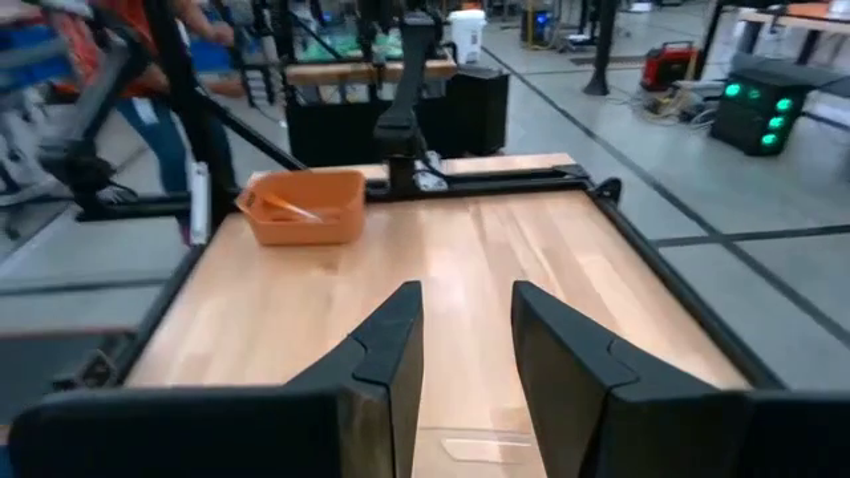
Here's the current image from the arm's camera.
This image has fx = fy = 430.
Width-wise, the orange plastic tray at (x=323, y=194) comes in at 20.9 cm.
